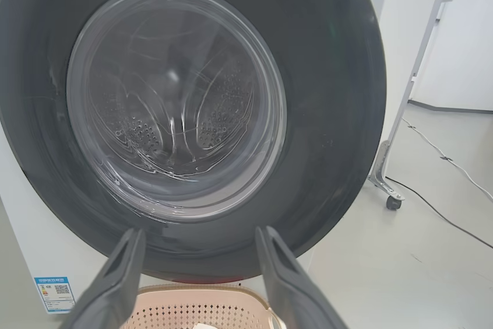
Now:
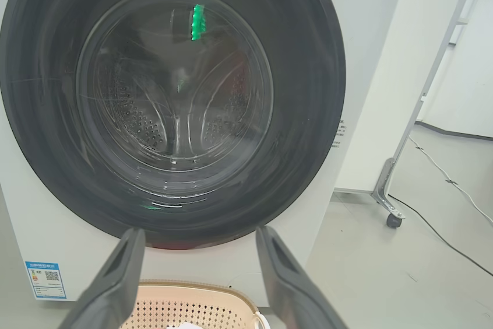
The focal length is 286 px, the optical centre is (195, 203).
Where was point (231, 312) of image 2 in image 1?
[244, 309]
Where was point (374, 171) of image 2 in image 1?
hidden
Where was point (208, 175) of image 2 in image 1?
[209, 176]
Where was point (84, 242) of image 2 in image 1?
[90, 253]
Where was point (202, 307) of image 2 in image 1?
[214, 307]
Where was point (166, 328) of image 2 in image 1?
out of view
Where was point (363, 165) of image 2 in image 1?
hidden
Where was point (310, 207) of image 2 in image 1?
hidden
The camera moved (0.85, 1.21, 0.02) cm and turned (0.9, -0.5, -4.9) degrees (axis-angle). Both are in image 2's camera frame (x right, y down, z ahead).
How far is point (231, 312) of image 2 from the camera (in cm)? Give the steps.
Same point in image 1: (244, 309)
Lens distortion: small
With the camera's turn undone = (244, 309) rotated by (-0.9, 0.5, 4.9) degrees = (237, 318)
Disparity in x = 237 - 231 = 6 px, too small to triangulate
Estimated depth ≈ 49.2 cm
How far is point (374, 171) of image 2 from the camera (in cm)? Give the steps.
Same point in image 1: hidden, so can't triangulate
Estimated depth ≈ 111.2 cm
